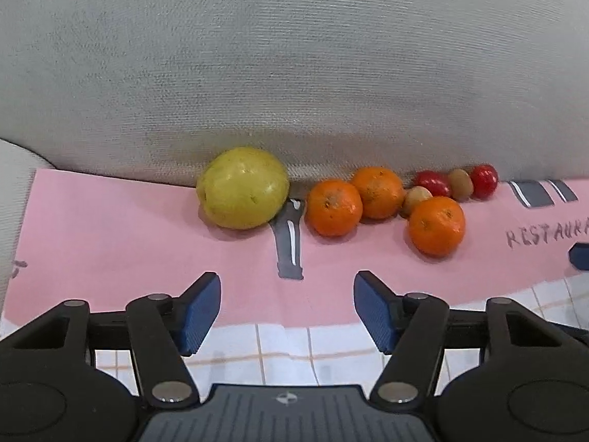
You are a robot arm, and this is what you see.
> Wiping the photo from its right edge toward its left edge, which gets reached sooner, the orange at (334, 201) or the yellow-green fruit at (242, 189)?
The orange.
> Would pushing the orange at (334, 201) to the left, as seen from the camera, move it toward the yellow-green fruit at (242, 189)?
Yes.
